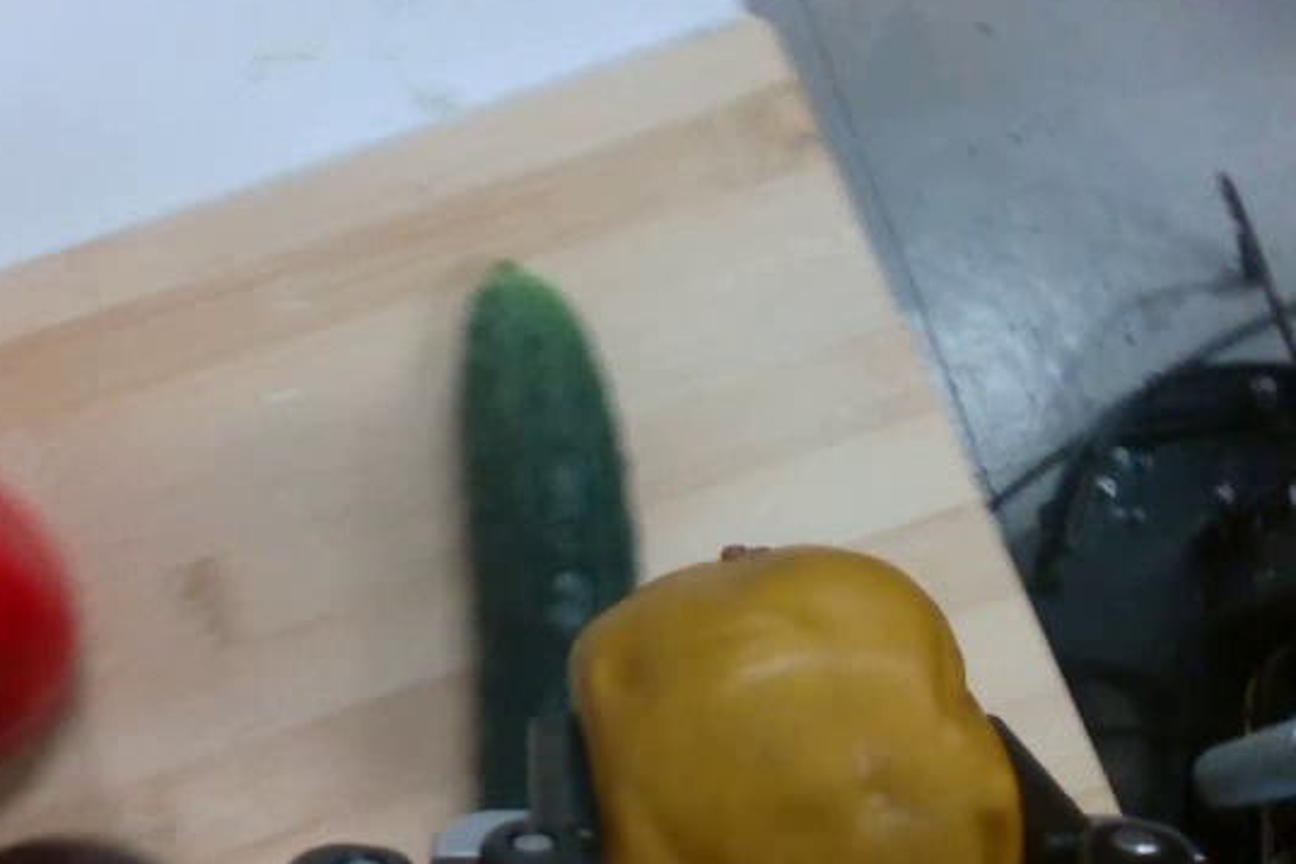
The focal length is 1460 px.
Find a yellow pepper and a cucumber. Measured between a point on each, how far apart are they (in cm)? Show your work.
Yellow pepper: pixel (804, 783), depth ≈ 14.9 cm
Cucumber: pixel (549, 517), depth ≈ 30.9 cm
Gap in the image plane ≈ 3.6 cm
Depth gap = 30.9 - 14.9 = 16.0 cm
Total distance = sqrt(gap in the image plane^2 + depth gap^2) = sqrt(3.6^2 + 16.0^2) = 16.4 cm
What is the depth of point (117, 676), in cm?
35.9
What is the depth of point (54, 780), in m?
0.35
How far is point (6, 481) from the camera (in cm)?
37.1
